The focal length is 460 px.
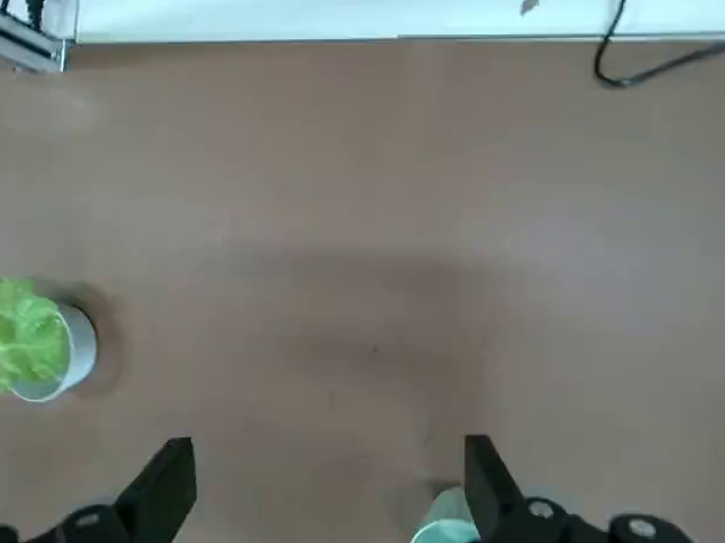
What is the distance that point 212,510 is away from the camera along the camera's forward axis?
0.511 meters

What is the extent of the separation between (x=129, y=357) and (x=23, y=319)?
0.401 ft

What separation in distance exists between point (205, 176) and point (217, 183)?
0.017 m

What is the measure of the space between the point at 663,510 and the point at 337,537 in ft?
0.995

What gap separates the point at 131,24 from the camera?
541 mm

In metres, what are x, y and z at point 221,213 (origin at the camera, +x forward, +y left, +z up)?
(0.505, 0.156, 0.063)

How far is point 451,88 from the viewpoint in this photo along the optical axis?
1.433ft

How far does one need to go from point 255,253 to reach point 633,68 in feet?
1.286

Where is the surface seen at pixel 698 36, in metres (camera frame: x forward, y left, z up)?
(0.380, -0.275, 0.193)

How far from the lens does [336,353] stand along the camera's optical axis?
1.541 feet

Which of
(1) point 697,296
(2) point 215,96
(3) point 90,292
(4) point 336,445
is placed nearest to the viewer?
(1) point 697,296

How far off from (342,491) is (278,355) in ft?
0.510

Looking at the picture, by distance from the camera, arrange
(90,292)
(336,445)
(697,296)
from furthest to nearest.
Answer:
1. (90,292)
2. (336,445)
3. (697,296)

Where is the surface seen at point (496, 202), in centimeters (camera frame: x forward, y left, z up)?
(42.6, -12.4, 6.4)

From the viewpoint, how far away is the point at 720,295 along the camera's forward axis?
0.376 metres

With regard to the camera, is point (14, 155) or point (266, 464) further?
point (14, 155)

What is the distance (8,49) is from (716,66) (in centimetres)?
71.1

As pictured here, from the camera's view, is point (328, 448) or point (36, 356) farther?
point (36, 356)

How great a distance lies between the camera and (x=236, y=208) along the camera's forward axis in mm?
500

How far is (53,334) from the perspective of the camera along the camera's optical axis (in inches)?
20.35

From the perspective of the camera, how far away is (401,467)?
0.451m

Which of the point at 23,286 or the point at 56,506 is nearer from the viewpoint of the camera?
the point at 23,286

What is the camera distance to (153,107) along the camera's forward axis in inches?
20.83
